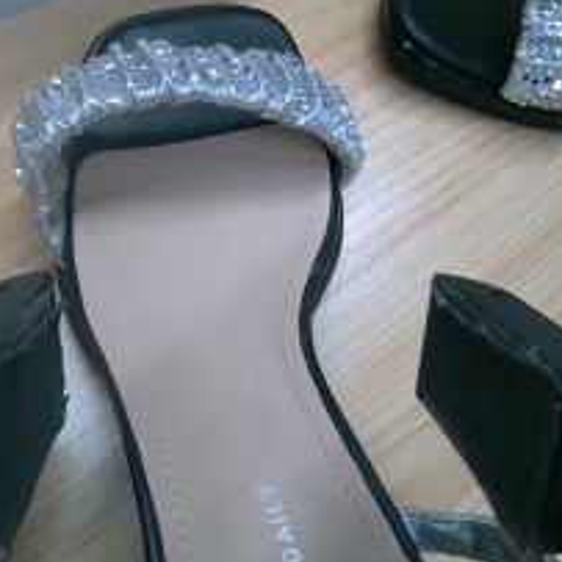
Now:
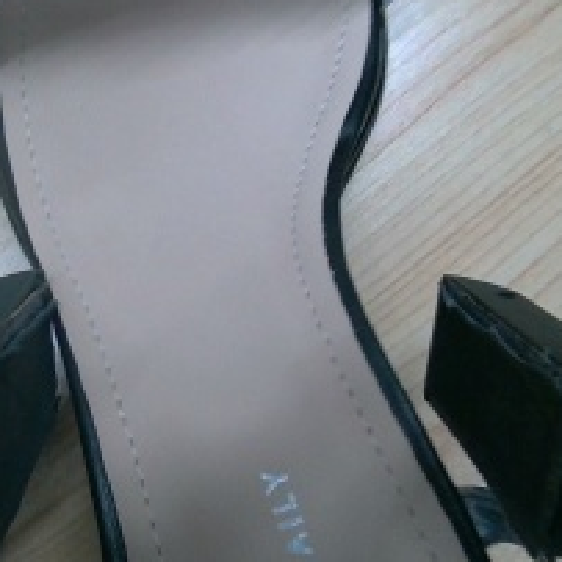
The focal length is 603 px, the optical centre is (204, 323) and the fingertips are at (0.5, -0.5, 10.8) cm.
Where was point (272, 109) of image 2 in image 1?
[263, 252]
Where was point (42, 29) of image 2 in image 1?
[105, 191]
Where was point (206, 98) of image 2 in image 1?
[217, 243]
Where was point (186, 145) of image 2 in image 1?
[203, 273]
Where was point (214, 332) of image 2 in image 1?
[223, 395]
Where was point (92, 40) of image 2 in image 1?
[139, 200]
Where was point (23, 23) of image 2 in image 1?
[93, 187]
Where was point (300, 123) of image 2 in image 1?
[282, 263]
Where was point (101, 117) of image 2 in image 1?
[143, 251]
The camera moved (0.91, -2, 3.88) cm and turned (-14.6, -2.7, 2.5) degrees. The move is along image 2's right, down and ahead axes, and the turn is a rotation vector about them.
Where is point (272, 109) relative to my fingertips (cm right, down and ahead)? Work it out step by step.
Same point in image 1: (263, 252)
Lens distortion: small
Corrected for the turn = (263, 252) rotated by (14.6, 2.7, -2.5) degrees = (290, 83)
Shift in y = 83 - 109 = -26 px
Pixels from centre = 83 - 323 = -240 px
Depth = (focal length × move down - pixels from centre × move ahead) / shift = (603 × (-2) - (-240) × 3.88) / (-26) = (-1206 - (-931.2)) / (-26) = -274.8 / (-26) = 10.6 cm
Right of the camera = (x - centre x) × depth / focal length = (272 - 204) × 10.6 / 603 = 1.2 cm
Down from the camera = (y - centre y) × depth / focal length = (109 - 323) × 10.6 / 603 = -3.8 cm
From the fingertips = (right, down, depth) - fingertips = (1.2, -3.8, 10.6) - (0.5, -0.5, 10.8) = (0.7, -3.3, -0.2) cm
Is that point where the fingertips would close? no
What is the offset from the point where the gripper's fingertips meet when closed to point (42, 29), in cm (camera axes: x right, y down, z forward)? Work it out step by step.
Same point in image 1: (105, 191)
Lens distortion: small
Corrected for the turn = (105, 191) rotated by (14.6, 2.7, -2.5) degrees = (117, 23)
Shift in x = 117 - 42 = 75 px
Pixels from centre = 117 - 204 = -87 px
Depth = (focal length × move right - pixels from centre × move ahead) / shift = (603 × 0.91 - (-87) × 3.88) / 75 = (548.73 - (-337.56)) / 75 = 886.29 / 75 = 11.8 cm
Right of the camera = (x - centre x) × depth / focal length = (42 - 204) × 11.8 / 603 = -3.2 cm
Down from the camera = (y - centre y) × depth / focal length = (29 - 323) × 11.8 / 603 = -5.8 cm
From the fingertips = (right, down, depth) - fingertips = (-3.2, -5.8, 11.8) - (0.5, -0.5, 10.8) = (-3.7, -5.3, 1.0) cm
Is that point where the fingertips would close? no
